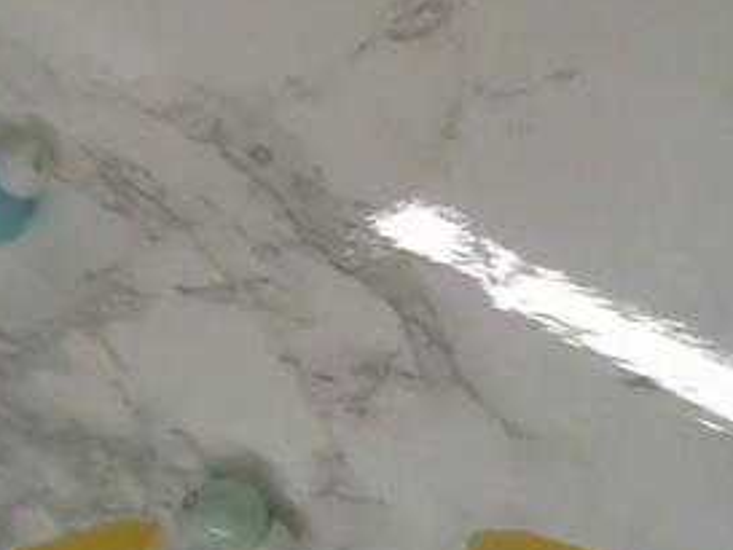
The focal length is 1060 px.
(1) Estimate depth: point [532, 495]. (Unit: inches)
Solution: 8.0 inches
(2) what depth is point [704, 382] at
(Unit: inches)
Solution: 7.0 inches
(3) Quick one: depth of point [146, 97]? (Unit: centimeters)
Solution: 21.4 centimeters
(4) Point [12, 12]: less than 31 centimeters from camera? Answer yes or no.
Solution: yes
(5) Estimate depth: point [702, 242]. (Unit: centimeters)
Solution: 16.9 centimeters
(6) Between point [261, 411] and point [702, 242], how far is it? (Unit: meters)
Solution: 0.103 meters
